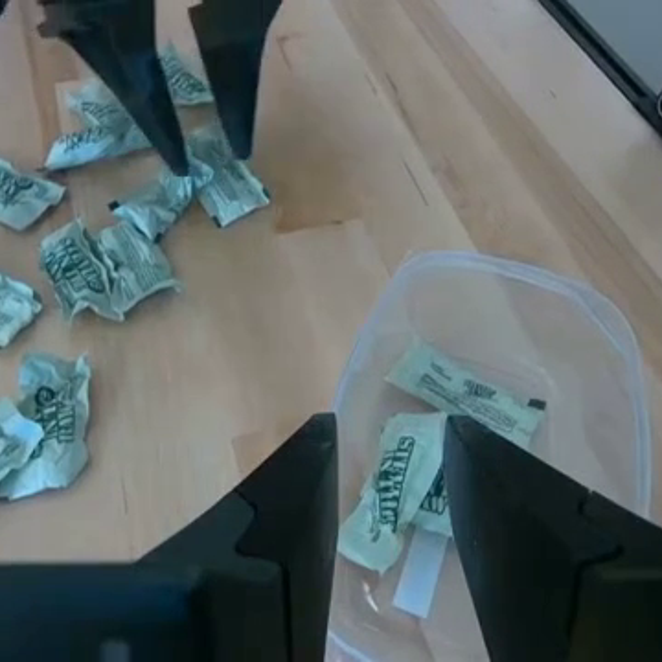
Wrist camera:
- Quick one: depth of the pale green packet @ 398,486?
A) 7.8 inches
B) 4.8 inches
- A)
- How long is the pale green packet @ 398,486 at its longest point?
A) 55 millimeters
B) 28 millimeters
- A)
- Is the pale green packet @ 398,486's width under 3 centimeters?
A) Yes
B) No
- A)
